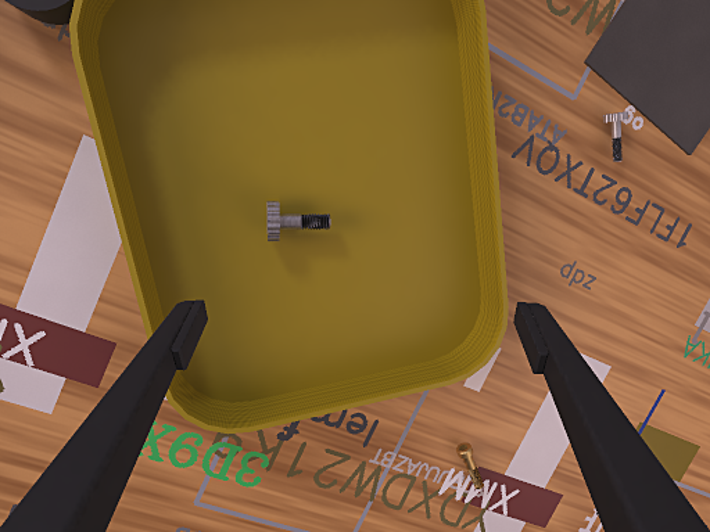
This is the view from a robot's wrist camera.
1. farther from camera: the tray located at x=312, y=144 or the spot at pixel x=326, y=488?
the spot at pixel x=326, y=488
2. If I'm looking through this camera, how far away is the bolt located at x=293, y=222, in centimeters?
around 23.3 cm
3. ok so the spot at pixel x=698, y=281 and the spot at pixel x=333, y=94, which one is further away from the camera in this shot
the spot at pixel x=698, y=281
